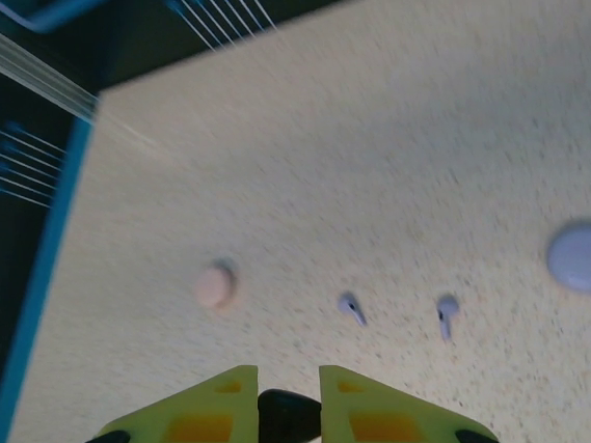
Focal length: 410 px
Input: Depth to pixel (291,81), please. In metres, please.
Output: 0.521 m
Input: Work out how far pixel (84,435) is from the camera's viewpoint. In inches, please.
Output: 19.3 in
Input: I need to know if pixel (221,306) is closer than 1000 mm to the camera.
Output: Yep
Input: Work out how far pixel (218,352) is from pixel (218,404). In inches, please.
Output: 15.3 in
